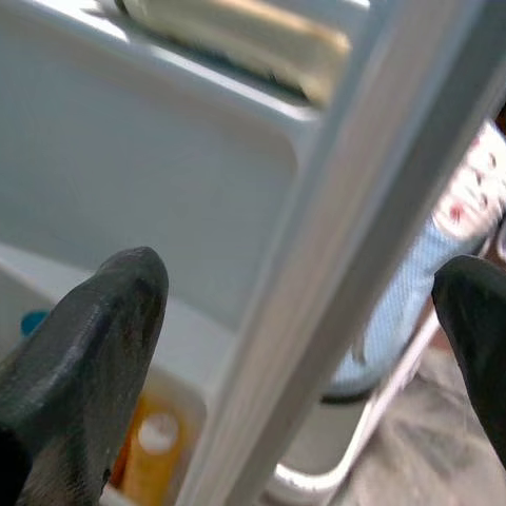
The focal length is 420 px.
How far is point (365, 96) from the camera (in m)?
0.159
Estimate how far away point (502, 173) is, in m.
0.530
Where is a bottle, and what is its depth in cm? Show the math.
Position in the image: (155, 447)
Edge pixels: (127, 451), (178, 459)
Apparent size = √((178 - 127)² + (459 - 451)²) = 52 px
Physical size ≈ 5.5 cm
Distance = focal length × physical size / apparent size = 420 × 5.5 / 52 = 44.4 cm
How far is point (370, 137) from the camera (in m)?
0.166
